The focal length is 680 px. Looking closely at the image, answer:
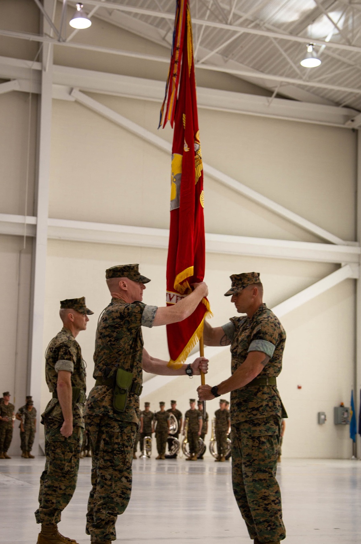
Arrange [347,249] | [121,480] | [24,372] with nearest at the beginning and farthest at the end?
[121,480], [24,372], [347,249]

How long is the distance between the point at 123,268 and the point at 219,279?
15.5 m

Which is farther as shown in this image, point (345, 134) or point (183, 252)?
point (345, 134)

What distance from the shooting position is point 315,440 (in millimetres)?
19894

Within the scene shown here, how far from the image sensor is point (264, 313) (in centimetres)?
448

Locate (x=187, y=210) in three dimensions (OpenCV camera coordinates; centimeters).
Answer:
(5, -48, 532)

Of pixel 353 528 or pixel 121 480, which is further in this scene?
pixel 353 528

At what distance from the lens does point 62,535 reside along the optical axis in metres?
4.90

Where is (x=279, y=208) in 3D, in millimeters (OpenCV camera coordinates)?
(2938, -1876, 20228)

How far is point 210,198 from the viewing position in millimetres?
19872

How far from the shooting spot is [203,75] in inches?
804

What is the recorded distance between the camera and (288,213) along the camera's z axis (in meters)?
20.3

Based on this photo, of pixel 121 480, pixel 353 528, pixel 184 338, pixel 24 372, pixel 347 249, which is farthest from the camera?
pixel 347 249

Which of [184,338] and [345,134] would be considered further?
[345,134]

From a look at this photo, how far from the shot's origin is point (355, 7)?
16.4 m

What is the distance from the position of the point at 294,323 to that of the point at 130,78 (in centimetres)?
849

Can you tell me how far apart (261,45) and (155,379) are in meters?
9.70

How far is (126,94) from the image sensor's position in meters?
19.1

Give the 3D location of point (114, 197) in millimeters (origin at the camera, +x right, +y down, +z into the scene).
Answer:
(-1838, -2055, 18864)

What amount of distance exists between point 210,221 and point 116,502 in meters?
16.3

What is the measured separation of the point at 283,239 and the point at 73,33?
27.7 ft

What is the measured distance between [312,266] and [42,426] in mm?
9349

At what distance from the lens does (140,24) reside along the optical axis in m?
19.5
